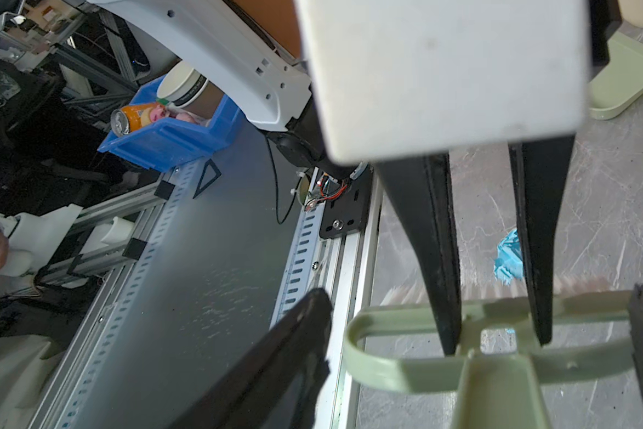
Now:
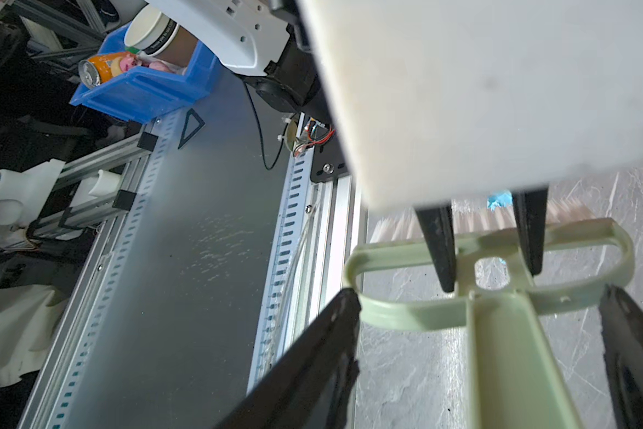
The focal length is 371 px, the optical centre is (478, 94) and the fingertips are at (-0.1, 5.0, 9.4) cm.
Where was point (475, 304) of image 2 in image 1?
[472, 363]
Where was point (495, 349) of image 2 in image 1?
[488, 411]
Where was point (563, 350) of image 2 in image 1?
out of view
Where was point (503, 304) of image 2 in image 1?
[503, 365]
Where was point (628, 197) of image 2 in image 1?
[635, 266]
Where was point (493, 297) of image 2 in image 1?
[493, 359]
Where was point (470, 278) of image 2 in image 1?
[473, 343]
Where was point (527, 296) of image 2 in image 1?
[529, 358]
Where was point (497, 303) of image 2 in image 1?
[497, 365]
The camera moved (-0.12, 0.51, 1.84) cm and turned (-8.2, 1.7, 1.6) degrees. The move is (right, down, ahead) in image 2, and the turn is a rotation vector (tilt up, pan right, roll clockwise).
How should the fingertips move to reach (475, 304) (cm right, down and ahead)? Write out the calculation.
In image 1: (472, 363)
Lens distortion: small, but non-square pixels can throw off triangulation
Depth ≈ 10.5 cm
Right of the camera ≈ -0.1 cm
Down from the camera ≈ 5.6 cm
Offset = (right, down, depth) − fingertips = (-0.1, 5.6, 10.5) − (-0.1, 5.0, 9.4) = (0.0, 0.6, 1.1) cm
Is that point where the fingertips would close? maybe
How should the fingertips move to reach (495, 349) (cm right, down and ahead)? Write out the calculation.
In image 1: (488, 411)
Lens distortion: small, but non-square pixels can throw off triangulation
Depth ≈ 9.1 cm
Right of the camera ≈ 0.4 cm
Down from the camera ≈ 5.9 cm
Offset = (right, down, depth) − fingertips = (0.4, 5.9, 9.1) − (-0.1, 5.0, 9.4) = (0.5, 0.9, -0.3) cm
Is that point where the fingertips would close? yes
